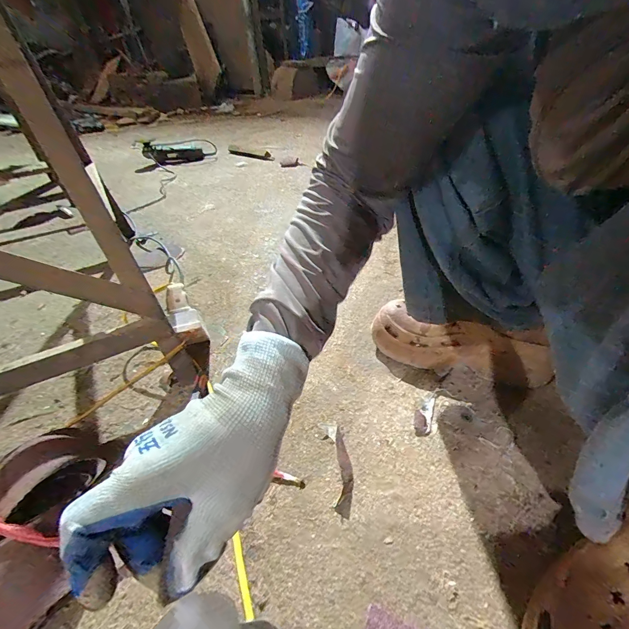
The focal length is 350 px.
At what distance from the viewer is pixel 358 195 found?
0.986 ft

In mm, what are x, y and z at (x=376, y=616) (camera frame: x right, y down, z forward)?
(54, 265, 312)

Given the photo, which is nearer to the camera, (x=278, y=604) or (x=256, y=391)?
(x=256, y=391)

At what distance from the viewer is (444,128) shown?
0.286 metres

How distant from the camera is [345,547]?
0.357m

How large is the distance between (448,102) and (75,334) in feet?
2.257

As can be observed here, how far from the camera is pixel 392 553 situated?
1.149 ft

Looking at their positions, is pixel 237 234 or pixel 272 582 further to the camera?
pixel 237 234

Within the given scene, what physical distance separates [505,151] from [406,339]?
0.306 m

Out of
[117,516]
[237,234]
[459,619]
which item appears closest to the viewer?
[117,516]

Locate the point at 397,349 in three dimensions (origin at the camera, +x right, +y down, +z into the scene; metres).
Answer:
(0.127, 0.055, 0.547)

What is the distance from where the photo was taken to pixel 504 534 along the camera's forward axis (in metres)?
0.357

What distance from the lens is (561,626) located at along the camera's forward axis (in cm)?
26.2

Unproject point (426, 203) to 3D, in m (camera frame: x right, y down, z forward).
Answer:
(0.111, -0.110, 0.354)

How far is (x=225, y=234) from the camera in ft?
3.283

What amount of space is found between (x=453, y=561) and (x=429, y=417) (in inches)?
6.61

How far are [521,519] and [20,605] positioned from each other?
0.471 meters

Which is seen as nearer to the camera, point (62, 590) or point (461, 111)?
point (461, 111)

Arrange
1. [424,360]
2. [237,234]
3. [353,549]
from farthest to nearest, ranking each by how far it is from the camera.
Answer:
1. [237,234]
2. [424,360]
3. [353,549]

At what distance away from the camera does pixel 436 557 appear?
0.345 meters

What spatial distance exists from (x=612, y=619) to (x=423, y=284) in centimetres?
33.7

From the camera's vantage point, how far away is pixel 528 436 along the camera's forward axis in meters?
0.450

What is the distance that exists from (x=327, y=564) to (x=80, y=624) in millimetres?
224
